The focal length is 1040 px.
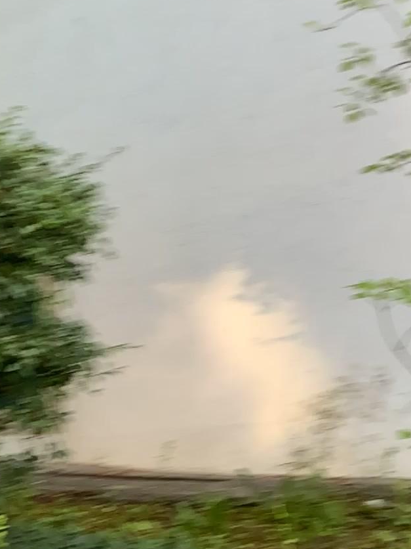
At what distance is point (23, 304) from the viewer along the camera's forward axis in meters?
2.74

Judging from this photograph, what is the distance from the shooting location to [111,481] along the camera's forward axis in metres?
4.13

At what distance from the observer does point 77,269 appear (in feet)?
9.30

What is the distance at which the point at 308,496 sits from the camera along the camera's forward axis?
4.08 m

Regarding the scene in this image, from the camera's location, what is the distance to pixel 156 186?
3.70 m

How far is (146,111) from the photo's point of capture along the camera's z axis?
3706 mm

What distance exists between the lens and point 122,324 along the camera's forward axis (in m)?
3.10

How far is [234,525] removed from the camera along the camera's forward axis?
139 inches
